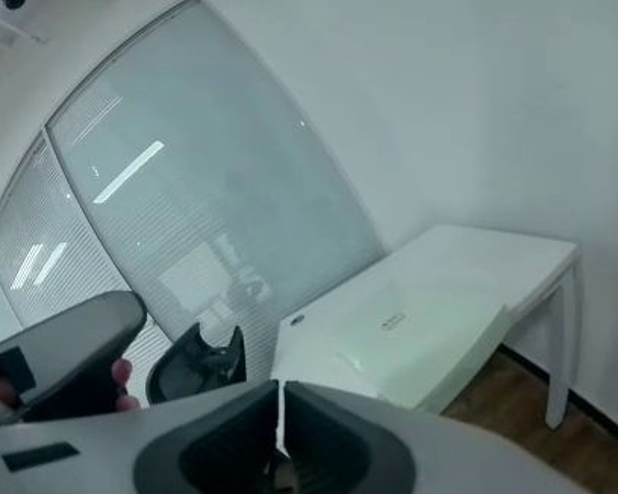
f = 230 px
Q1. What's the 3D distance pixel <426, 202> to the folder at <424, 331>, in millimeters?
A1. About 819 millimetres, straight-line.

Q2. For the folder at <424, 331> and pixel <317, 209>, whose distance to the camera is larger?
A2. Pixel <317, 209> is further.

Q3. 500 millimetres — is pixel <315, 158> closer than that to the camera?
A3. no

